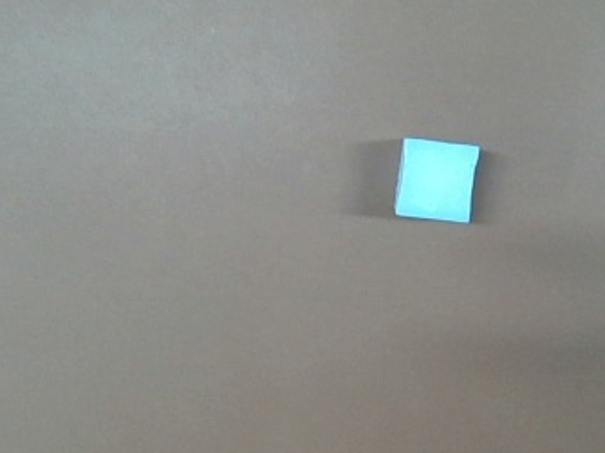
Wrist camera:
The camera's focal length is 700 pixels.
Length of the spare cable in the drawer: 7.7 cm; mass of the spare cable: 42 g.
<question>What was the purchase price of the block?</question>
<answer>The photo cannot tell the price.</answer>
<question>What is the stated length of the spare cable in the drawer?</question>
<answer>7.7 cm.</answer>
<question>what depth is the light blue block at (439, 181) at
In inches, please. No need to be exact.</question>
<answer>22 inches</answer>
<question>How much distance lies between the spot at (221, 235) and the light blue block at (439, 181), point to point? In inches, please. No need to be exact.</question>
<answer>8 inches</answer>
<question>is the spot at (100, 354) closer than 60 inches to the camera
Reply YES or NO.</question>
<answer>YES</answer>
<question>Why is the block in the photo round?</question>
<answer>It is not round; it appears roughly square.</answer>
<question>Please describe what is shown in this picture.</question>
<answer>The picture shows a single light blue, roughly square block resting on a plain brownish-grey surface.</answer>
